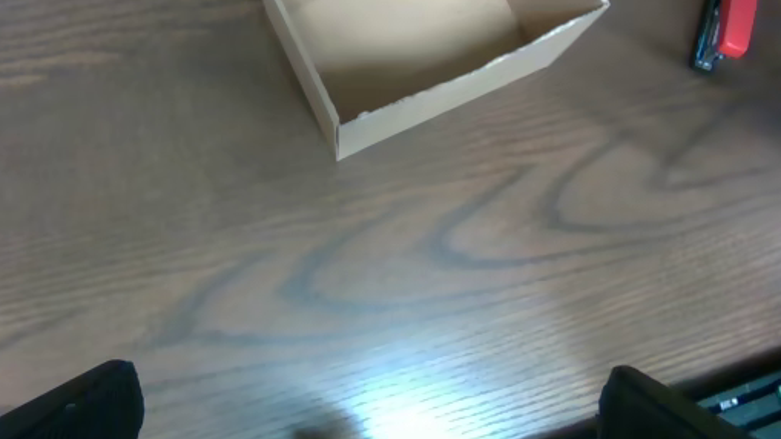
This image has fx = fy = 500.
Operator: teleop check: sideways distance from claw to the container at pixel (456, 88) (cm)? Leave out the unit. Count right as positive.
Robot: 5.9
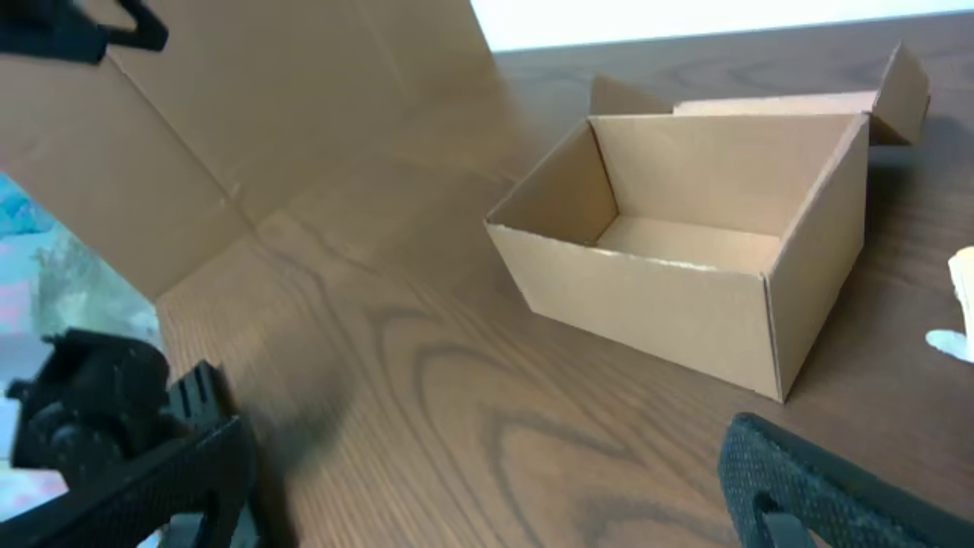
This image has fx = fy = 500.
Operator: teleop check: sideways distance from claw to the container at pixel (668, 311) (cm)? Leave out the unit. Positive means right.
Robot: 10.4
